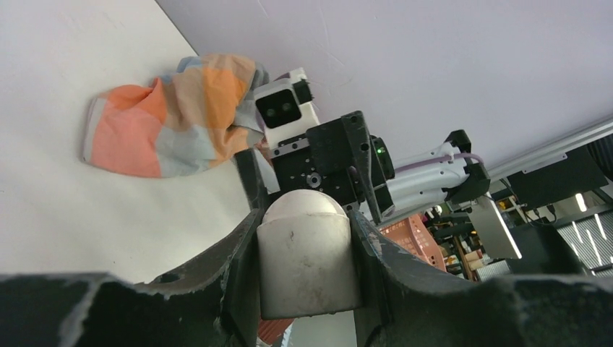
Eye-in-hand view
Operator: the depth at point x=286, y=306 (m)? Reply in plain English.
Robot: In camera coordinates, point x=286, y=306 has a depth of 0.100 m.
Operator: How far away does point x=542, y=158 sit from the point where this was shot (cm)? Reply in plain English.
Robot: From the viewpoint of this photo, point x=542, y=158 is 78.0 cm away.
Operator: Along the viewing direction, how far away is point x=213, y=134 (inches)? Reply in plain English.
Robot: The distance between the lens and point x=213, y=134 is 20.8 in.
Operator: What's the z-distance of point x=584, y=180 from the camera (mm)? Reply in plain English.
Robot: The distance between the lens and point x=584, y=180 is 882 mm.
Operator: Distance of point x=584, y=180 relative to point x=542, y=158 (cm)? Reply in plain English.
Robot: Between point x=542, y=158 and point x=584, y=180, the distance is 22.9 cm.
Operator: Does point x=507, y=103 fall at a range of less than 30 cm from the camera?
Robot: Nope
